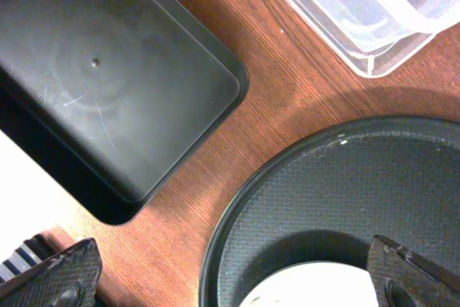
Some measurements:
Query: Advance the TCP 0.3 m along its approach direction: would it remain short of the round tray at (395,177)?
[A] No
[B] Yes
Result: [A] No
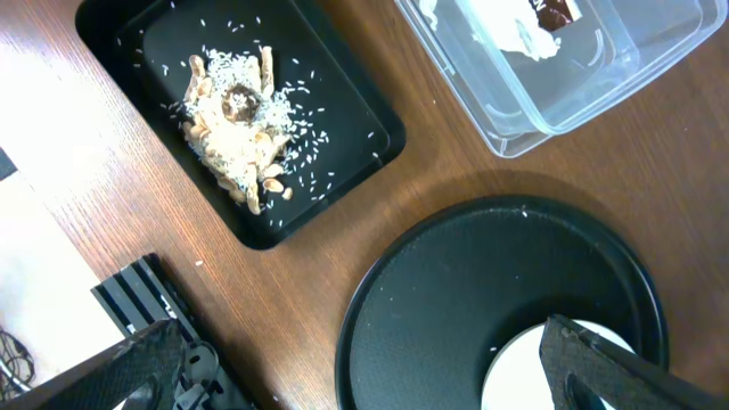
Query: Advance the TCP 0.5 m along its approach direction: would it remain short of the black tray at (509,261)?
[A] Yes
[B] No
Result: [B] No
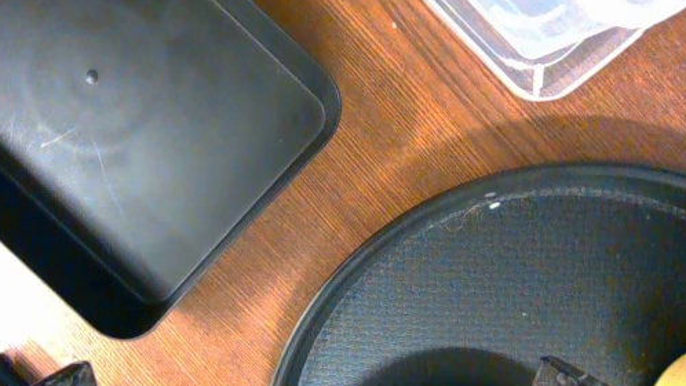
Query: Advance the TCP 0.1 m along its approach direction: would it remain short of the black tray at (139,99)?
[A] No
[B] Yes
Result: [B] Yes
